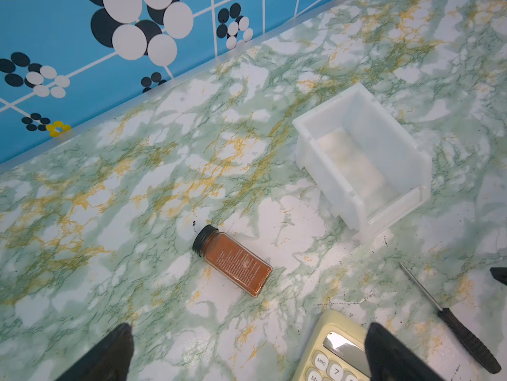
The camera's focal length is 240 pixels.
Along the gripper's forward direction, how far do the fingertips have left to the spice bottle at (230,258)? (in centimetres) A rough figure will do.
18 centimetres.

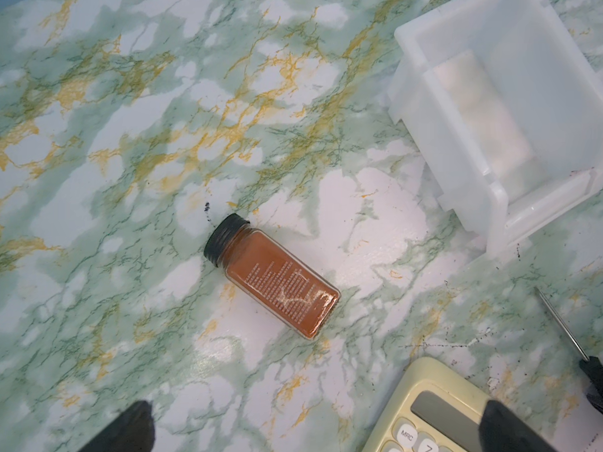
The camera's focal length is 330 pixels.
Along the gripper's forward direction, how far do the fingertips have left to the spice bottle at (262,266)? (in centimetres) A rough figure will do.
15 centimetres.

